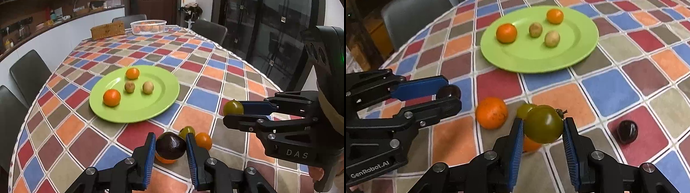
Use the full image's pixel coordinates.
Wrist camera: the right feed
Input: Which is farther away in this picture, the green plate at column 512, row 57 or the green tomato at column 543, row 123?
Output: The green plate.
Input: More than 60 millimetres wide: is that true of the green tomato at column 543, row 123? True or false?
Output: False.
